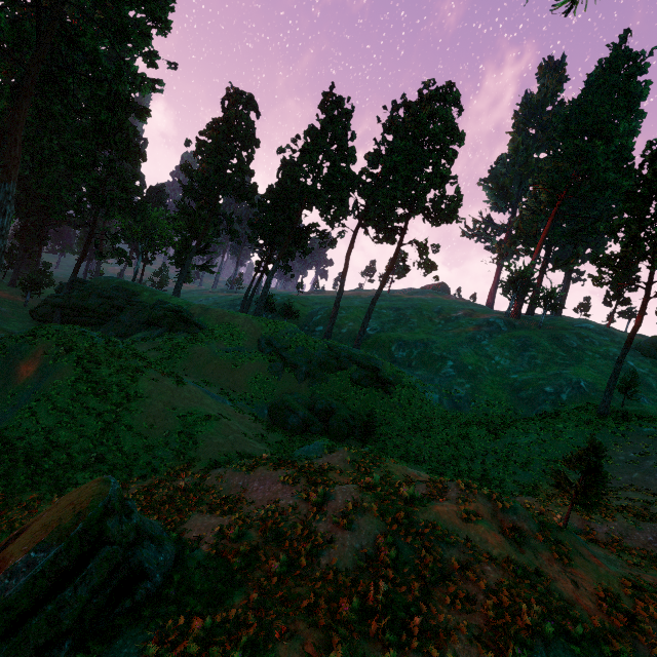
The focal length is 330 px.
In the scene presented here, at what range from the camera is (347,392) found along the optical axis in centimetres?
3247

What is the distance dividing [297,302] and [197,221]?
2249cm

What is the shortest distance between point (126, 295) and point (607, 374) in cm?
6009

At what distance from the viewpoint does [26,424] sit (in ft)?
62.6

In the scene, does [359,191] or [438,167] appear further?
[359,191]

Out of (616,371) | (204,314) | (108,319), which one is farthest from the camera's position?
(108,319)

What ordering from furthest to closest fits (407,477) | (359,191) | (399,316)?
(399,316), (359,191), (407,477)

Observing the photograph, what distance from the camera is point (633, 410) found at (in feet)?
97.2

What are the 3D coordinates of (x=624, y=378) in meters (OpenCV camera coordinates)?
(27.37, 4.60, 30.36)

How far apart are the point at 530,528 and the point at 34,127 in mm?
57982

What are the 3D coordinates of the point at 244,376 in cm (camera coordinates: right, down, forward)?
(-791, 451, 3105)

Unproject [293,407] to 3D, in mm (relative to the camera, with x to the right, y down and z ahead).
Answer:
(-2985, 6619, 27688)

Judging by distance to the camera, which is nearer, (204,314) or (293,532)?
(293,532)

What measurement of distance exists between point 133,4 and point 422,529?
5401 centimetres

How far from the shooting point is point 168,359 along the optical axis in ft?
99.1

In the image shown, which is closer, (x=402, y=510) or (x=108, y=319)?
(x=402, y=510)

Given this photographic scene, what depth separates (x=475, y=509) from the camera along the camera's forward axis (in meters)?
12.3

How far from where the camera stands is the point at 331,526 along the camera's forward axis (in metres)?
10.8

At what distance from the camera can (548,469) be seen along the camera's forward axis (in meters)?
23.1

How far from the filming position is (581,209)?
6469 centimetres

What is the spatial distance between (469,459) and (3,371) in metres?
35.2

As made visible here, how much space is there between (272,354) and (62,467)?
19825 mm

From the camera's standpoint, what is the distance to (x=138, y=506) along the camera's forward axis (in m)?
14.0
